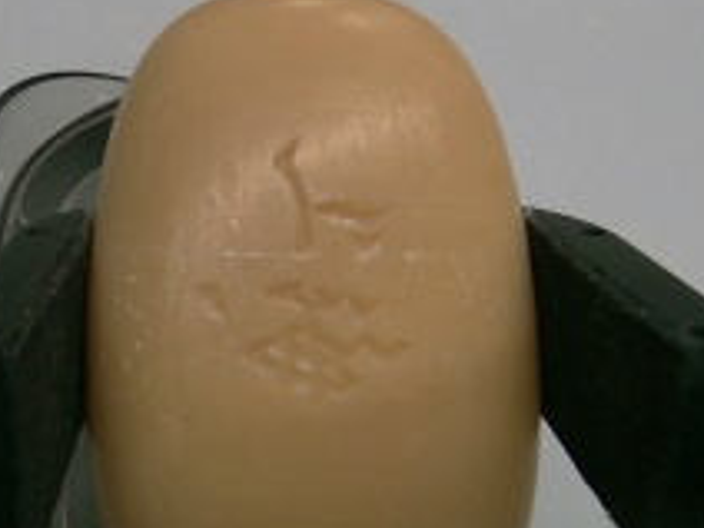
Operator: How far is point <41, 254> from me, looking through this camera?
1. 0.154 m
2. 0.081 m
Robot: 2
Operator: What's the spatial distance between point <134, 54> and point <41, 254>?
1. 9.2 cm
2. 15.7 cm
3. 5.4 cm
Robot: 2
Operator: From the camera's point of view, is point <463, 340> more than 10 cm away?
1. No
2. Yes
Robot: 1
